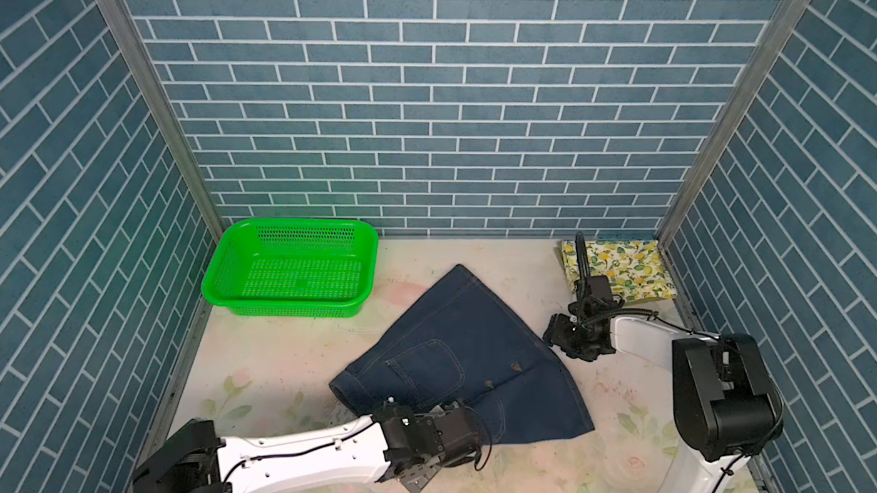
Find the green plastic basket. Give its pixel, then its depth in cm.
(256, 268), 118.1 cm
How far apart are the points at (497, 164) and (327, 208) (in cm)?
44.9
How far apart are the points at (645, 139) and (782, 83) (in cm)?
25.5
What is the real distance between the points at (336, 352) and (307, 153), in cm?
46.6
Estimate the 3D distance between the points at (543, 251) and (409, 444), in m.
0.809
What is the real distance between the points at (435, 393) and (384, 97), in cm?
63.0
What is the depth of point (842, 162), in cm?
73.8
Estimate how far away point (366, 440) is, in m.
0.519
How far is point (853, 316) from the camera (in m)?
0.719
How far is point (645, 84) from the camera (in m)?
0.953
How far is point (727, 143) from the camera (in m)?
1.023
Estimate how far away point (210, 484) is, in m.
0.459
